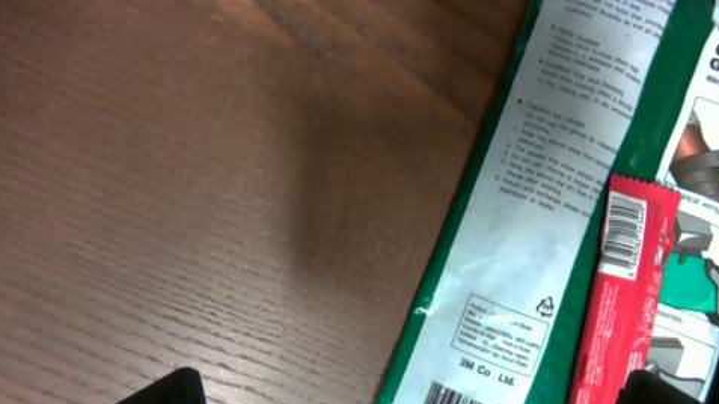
* **the spot at (x=323, y=125) camera depth:** 20.0 centimetres
* **viewer distance to the spot at (x=47, y=100):** 19.7 centimetres
* **3D dist the spot at (x=514, y=371) to the spot at (x=183, y=335):** 13.1 centimetres
* **depth at the spot at (x=495, y=0):** 20.3 centimetres
* **the spot at (x=311, y=12) observed depth:** 20.1 centimetres
* **distance the spot at (x=47, y=100) to the spot at (x=495, y=0):** 18.0 centimetres
